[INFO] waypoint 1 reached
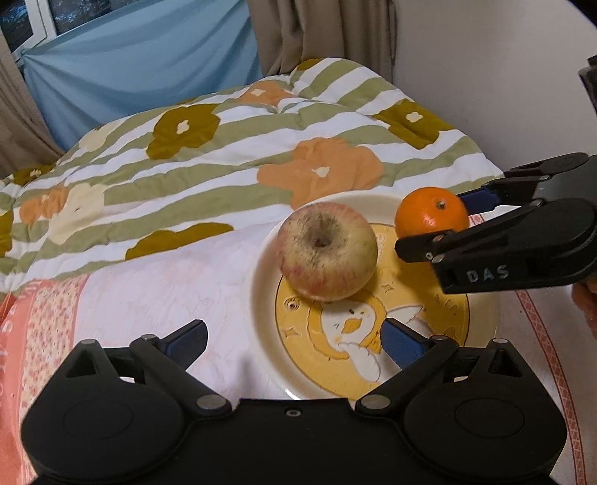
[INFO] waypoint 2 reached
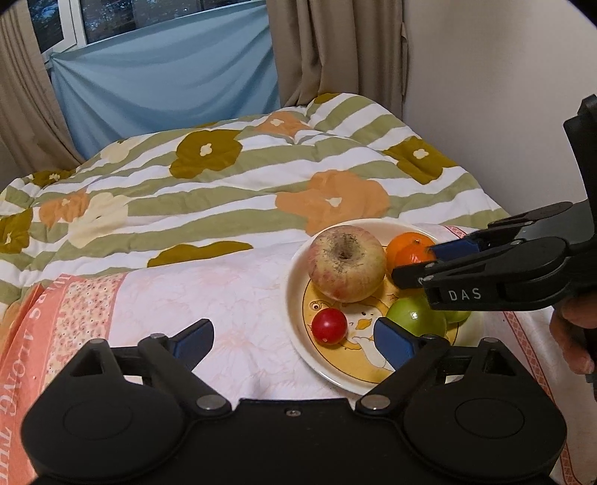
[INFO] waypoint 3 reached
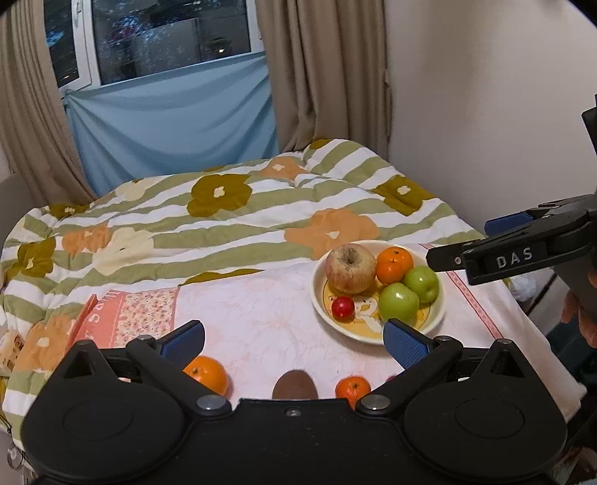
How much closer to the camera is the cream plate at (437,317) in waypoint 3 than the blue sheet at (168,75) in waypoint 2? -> 72.3 centimetres.
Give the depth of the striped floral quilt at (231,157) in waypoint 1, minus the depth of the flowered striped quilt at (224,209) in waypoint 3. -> -28.7 centimetres.
